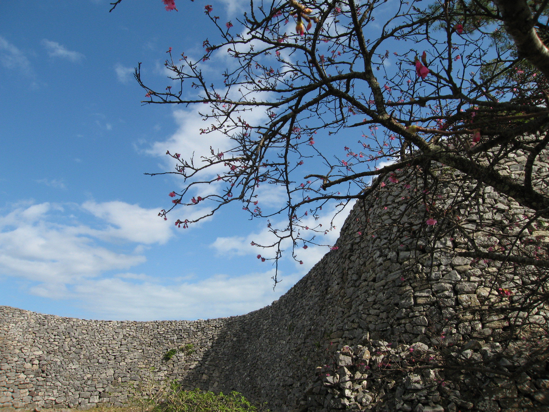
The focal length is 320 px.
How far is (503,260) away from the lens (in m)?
3.29

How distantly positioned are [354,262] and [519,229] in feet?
11.8

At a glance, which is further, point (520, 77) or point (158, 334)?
point (158, 334)

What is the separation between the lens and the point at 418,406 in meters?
4.12

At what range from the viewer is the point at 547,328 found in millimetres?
4426

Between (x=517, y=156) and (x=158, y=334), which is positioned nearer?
(x=517, y=156)

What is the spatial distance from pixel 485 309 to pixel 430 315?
71.0 inches

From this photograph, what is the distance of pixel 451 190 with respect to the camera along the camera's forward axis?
262 inches

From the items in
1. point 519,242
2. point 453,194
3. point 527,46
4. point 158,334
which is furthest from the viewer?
point 158,334

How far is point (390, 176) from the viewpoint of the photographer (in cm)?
391

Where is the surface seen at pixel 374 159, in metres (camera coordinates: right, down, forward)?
(1.51, -0.71, 4.82)

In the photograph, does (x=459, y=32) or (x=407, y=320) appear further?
(x=407, y=320)

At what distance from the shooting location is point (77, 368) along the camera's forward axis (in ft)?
51.0

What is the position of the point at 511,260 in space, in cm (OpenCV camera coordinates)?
(260, 59, 351)

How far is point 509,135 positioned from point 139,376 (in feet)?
59.1

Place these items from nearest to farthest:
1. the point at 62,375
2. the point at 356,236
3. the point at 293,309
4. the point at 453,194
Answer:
the point at 453,194
the point at 356,236
the point at 293,309
the point at 62,375

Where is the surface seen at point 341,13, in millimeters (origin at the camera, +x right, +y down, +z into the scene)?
(1056, -3038, 5039)

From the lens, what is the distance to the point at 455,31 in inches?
152

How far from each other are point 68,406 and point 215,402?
12.0 m

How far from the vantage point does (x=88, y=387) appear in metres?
14.9

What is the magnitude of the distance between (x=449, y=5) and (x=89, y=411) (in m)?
18.2

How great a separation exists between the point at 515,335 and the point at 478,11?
480 cm

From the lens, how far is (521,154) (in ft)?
22.2
